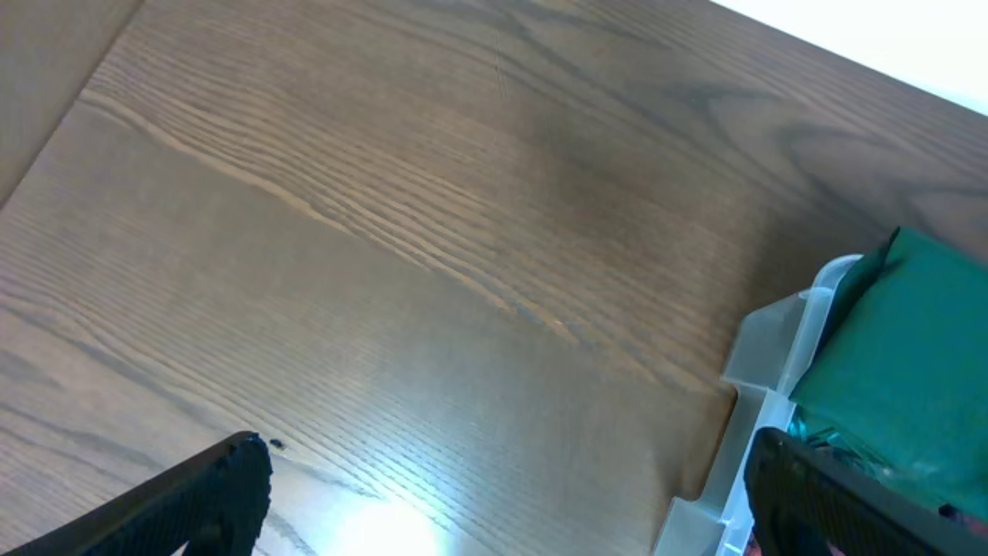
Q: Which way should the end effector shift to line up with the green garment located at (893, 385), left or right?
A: right
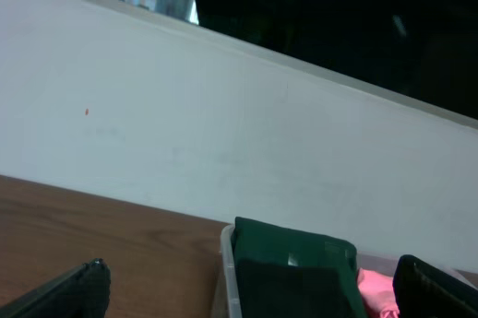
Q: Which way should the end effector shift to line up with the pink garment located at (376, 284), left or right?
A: right
